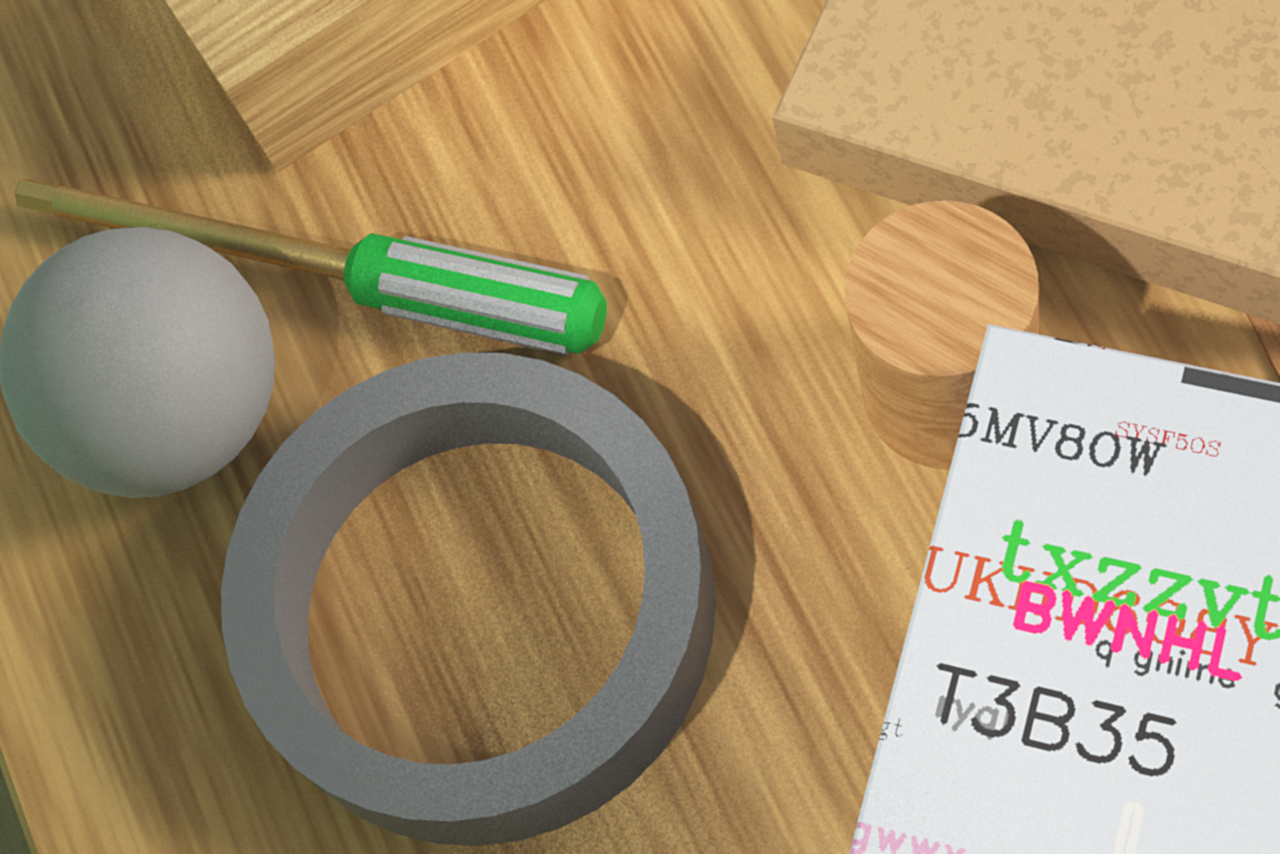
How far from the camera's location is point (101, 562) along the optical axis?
20.21 inches

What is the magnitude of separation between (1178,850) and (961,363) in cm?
10.3

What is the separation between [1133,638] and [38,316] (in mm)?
225

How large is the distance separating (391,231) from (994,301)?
0.493ft

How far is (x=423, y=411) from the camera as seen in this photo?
489mm

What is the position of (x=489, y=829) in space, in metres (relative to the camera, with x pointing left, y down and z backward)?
(0.030, 0.079, -0.465)

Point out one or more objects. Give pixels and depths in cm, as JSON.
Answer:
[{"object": "ball", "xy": [136, 362], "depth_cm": 46.9}]

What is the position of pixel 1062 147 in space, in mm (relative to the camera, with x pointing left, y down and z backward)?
(-87, -58, -486)

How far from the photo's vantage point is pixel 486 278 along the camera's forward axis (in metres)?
0.51

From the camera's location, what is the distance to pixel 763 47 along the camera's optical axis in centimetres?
53.4

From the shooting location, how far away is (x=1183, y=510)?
40.8 cm

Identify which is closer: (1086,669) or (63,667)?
(1086,669)

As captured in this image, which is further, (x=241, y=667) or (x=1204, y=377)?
(x=241, y=667)

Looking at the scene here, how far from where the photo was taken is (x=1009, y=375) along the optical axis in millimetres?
422

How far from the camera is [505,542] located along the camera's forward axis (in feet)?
1.64

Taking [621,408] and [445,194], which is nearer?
[621,408]

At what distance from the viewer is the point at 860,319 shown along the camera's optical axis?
451mm

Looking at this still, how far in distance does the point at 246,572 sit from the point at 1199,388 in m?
0.19
